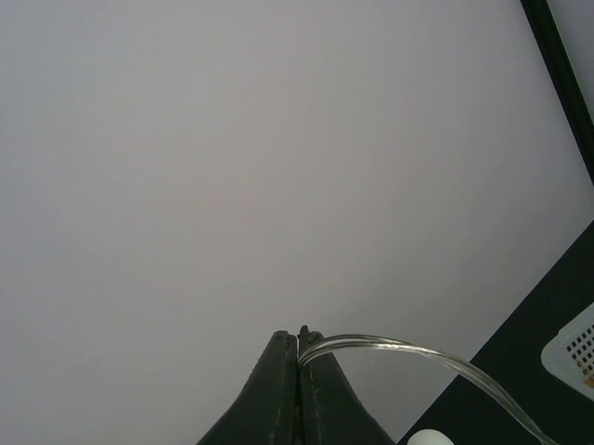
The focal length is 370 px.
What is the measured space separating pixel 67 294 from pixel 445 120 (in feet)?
2.170

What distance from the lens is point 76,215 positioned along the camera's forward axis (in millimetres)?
450

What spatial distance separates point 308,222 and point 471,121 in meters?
0.388

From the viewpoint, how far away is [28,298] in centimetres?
43.5

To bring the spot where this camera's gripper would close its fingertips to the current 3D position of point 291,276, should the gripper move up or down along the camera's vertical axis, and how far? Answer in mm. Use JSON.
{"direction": "down", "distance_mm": 46}

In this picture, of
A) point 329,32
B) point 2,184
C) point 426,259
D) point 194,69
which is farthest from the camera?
point 426,259

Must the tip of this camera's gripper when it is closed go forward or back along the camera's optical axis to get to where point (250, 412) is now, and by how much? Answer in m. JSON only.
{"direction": "back", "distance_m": 0.040}

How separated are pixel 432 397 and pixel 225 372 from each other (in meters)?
0.404

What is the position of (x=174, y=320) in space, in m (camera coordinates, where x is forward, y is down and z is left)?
(0.500, 0.131, 0.171)

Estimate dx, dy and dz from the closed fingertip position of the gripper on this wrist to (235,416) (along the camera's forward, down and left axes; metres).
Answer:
(-0.041, -0.004, 0.010)

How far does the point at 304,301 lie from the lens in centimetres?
57.3

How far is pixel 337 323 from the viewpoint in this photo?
59.7cm

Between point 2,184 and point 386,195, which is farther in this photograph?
point 386,195

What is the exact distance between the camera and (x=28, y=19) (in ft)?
1.368

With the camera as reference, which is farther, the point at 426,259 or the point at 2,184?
the point at 426,259

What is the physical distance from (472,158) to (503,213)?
0.449 feet

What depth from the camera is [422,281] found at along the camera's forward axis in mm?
660

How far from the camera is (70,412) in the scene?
457 millimetres

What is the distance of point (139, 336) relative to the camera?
48.4 cm

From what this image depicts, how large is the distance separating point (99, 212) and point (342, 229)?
0.352m

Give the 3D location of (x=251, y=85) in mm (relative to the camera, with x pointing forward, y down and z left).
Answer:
(522, -200, 68)

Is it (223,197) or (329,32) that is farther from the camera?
(329,32)

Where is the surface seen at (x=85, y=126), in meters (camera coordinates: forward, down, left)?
(0.447, -0.122, 0.263)

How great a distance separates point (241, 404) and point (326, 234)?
0.527 meters

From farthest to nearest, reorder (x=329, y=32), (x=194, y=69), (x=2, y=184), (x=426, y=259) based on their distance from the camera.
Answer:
(x=426, y=259) > (x=329, y=32) > (x=194, y=69) > (x=2, y=184)

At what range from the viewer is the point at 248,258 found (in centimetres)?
53.5

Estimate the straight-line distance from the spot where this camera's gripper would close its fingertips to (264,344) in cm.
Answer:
48.1
